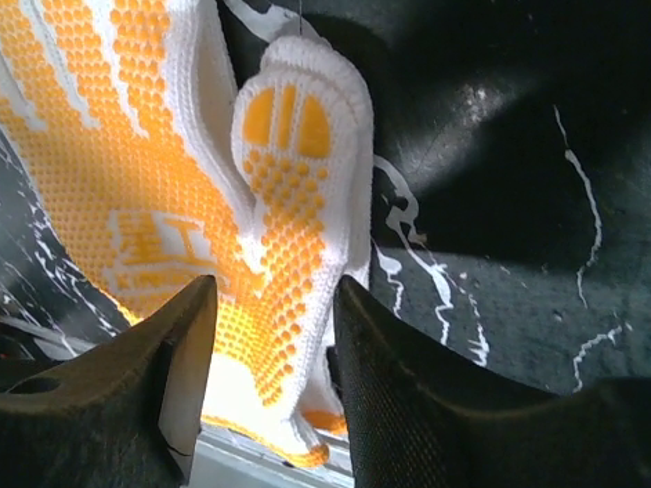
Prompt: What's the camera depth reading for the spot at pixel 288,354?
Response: about 16.1 cm

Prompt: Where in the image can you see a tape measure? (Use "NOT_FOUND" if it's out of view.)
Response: NOT_FOUND

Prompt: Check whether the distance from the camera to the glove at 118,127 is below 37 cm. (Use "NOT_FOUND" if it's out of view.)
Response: yes

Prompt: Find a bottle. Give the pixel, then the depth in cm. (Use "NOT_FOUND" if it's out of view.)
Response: NOT_FOUND

